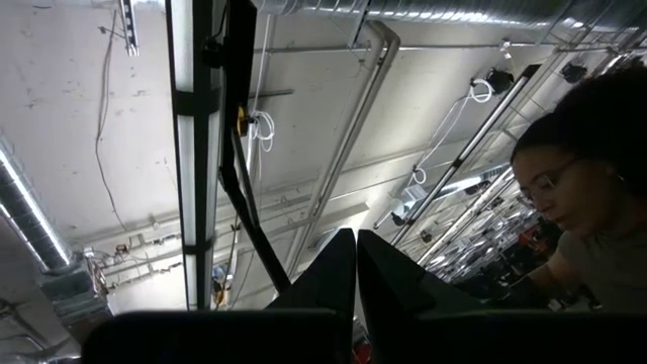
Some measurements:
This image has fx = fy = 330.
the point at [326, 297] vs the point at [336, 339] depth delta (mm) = 26
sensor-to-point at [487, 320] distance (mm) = 37
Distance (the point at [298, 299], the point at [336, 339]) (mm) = 26
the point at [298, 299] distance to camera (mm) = 60
